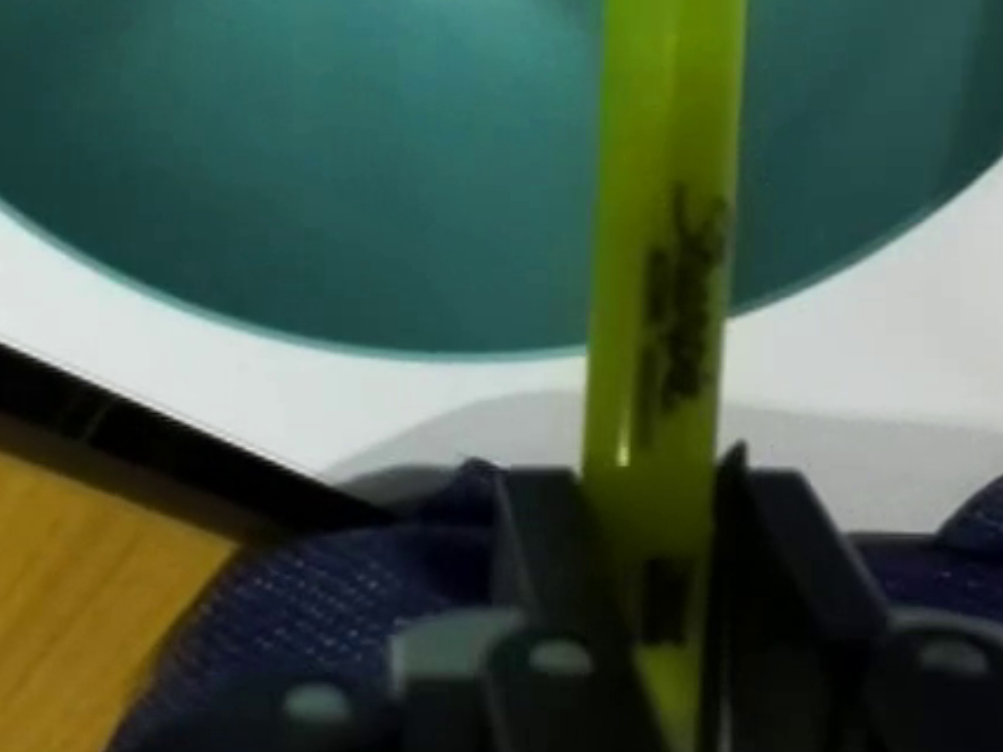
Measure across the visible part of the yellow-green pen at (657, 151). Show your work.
Physical size ≈ 1.1 cm
Edges: (600, 149), (736, 156)
Apparent size = sqrt((736 - 600)^2 + (156 - 149)^2) = 136 px
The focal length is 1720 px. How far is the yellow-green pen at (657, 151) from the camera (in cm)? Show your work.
Depth = focal length * physical size / apparent size = 1720 * 1.1 / 136 = 13.9 cm
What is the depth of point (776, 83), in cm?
25.3
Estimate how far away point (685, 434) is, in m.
0.151
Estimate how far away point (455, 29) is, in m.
0.275
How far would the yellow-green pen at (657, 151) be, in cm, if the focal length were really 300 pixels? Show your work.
Depth = focal length * physical size / apparent size = 300 * 1.1 / 136 = 2.4 cm
